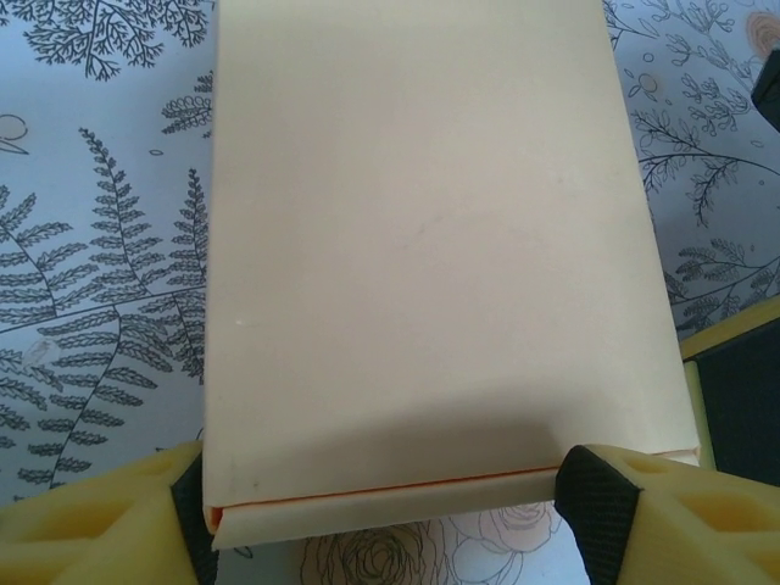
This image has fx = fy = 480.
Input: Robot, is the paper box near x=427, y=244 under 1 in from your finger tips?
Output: no
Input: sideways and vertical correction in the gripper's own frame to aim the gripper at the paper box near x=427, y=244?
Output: 0.2 in to the right, then 1.5 in up
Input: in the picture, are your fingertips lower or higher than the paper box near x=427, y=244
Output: lower
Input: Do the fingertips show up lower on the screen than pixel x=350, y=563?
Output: no
